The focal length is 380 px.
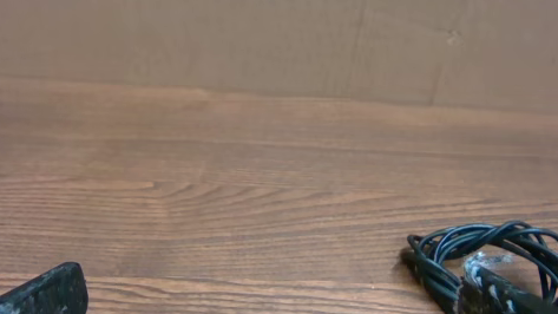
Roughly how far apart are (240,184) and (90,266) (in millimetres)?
160

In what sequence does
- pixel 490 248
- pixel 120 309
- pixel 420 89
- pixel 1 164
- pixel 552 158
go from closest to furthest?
pixel 120 309 < pixel 490 248 < pixel 1 164 < pixel 552 158 < pixel 420 89

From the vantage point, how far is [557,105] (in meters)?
0.655

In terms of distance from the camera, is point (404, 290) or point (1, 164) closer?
point (404, 290)

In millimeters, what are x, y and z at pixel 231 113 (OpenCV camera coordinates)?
(-67, -61, 540)

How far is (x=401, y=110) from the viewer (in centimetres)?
61.0

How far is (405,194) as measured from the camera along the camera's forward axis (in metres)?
0.417

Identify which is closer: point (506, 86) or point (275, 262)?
point (275, 262)

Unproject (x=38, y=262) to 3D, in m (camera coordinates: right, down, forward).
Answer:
(-0.186, 0.081, 0.294)

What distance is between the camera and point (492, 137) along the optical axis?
0.558m

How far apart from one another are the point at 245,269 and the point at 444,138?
1.199 ft

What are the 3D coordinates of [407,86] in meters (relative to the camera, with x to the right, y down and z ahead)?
(0.210, -0.115, 0.624)

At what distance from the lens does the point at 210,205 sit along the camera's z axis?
37.0 cm

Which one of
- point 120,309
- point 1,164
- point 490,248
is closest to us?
point 120,309

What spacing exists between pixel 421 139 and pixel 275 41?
257 millimetres

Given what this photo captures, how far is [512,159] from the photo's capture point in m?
0.505

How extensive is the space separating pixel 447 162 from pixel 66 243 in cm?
42.9

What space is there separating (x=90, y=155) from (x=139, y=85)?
0.671 feet

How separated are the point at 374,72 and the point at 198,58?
0.909 feet

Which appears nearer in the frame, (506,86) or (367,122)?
(367,122)

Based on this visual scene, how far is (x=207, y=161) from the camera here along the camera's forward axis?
433mm

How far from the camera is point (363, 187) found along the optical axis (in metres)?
0.423

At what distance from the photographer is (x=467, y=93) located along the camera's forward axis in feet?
2.084
